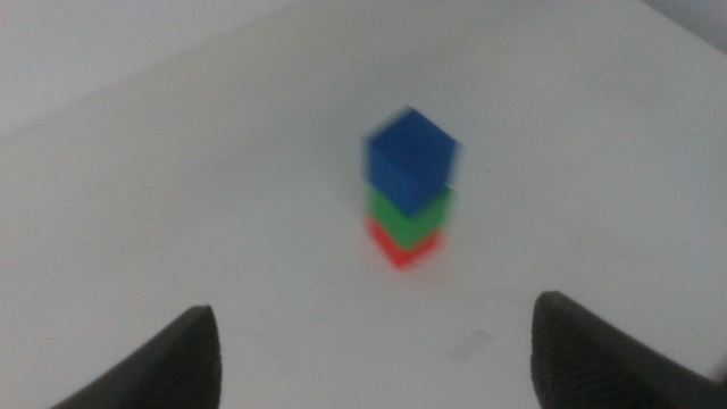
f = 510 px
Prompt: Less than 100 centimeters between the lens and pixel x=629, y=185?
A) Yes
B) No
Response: A

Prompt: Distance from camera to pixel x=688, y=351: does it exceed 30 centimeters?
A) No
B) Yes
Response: B

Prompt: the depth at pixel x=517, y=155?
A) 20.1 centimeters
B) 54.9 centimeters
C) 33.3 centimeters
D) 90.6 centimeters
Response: B

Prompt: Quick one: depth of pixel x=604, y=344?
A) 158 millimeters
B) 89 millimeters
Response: B

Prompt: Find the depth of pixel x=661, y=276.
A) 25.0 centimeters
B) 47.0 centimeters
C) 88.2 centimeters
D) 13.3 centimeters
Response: B

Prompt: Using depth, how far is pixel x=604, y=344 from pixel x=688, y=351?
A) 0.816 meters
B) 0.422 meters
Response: B

